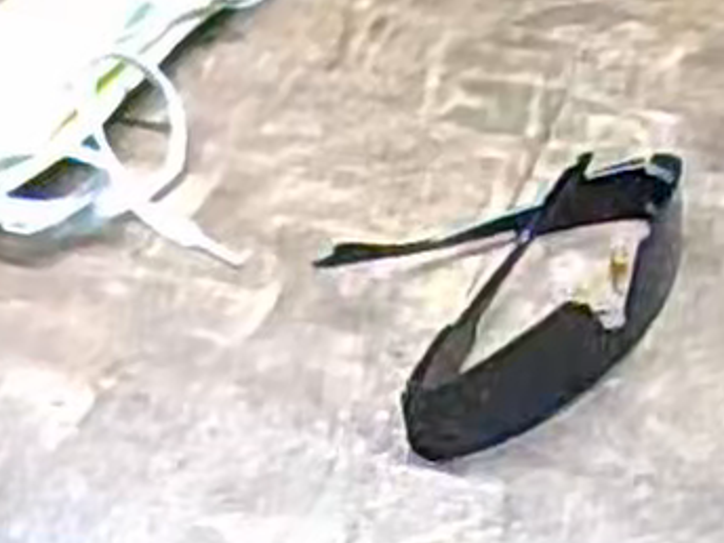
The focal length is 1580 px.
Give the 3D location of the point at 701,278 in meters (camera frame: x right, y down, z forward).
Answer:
(0.117, 0.002, 0.540)

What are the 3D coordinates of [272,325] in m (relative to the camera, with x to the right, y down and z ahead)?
(-0.030, 0.018, 0.540)

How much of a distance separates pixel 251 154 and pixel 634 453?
203 mm

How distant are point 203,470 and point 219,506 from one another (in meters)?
0.016

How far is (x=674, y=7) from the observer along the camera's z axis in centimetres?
65.8

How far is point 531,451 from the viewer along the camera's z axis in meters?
0.489

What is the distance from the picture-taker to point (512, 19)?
0.663 m

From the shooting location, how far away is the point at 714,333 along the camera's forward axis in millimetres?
519

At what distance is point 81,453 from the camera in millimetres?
502

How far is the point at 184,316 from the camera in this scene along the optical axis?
546 millimetres

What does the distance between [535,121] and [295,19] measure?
0.394 feet

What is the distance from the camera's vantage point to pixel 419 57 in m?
0.649

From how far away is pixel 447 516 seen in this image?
18.57 inches

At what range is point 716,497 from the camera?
0.469 metres

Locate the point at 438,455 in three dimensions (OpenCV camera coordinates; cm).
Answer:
(2.4, 5.7, 48.8)
